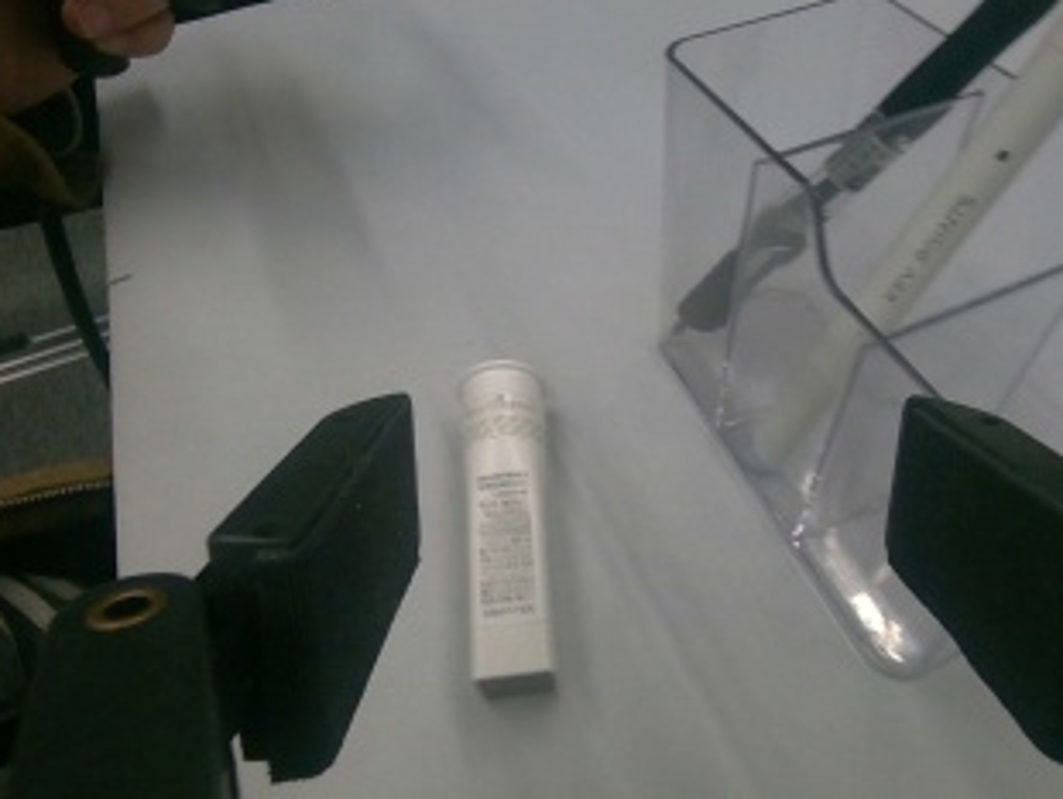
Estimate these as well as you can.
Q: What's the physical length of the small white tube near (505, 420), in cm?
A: About 8.9 cm.
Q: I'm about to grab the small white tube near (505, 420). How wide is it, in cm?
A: About 1.9 cm.
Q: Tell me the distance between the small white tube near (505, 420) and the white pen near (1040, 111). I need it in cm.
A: About 13.9 cm.
